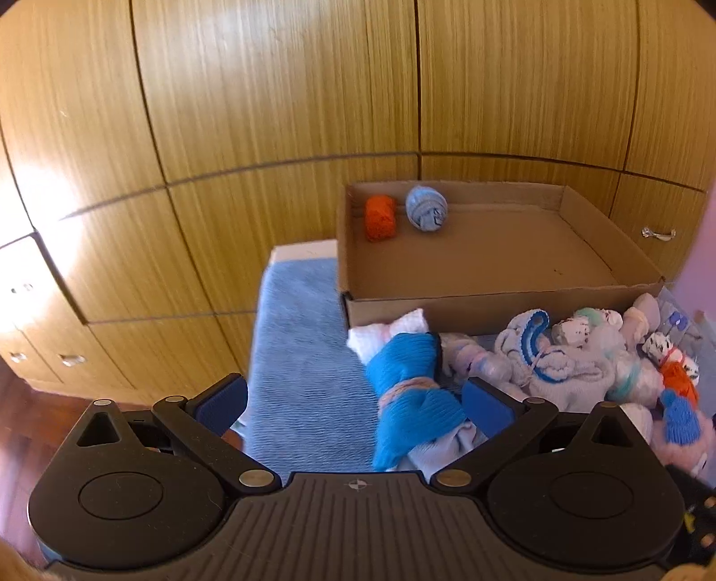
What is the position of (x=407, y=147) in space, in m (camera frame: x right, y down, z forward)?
(0.064, -0.191, 0.373)

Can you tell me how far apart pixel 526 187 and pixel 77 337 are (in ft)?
3.141

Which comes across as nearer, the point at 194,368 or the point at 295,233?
the point at 295,233

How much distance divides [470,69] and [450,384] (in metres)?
0.345

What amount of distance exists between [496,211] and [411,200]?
134mm

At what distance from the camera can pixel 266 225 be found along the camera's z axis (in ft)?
1.451

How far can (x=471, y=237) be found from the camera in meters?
0.358

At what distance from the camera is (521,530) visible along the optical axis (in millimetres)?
43

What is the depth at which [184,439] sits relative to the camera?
71 mm

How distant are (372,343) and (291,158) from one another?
0.278 meters

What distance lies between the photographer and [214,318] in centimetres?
55.6

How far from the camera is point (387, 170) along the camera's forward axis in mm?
392

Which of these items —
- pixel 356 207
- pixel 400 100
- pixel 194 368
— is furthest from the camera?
pixel 194 368

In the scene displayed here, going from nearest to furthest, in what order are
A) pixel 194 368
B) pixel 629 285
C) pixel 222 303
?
pixel 629 285 → pixel 222 303 → pixel 194 368

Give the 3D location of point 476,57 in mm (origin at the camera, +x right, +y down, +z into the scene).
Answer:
(140, -286, 289)

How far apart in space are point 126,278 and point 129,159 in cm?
22.6

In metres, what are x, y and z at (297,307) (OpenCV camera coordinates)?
(-0.051, 0.002, 0.296)

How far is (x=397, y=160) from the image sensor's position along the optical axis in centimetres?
38.3

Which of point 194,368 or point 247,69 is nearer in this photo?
point 247,69

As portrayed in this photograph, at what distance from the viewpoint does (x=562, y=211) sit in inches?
15.45

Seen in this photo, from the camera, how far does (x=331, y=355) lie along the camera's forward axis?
0.248m

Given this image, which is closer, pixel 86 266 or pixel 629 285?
pixel 629 285

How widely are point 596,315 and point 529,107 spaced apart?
11.02 inches
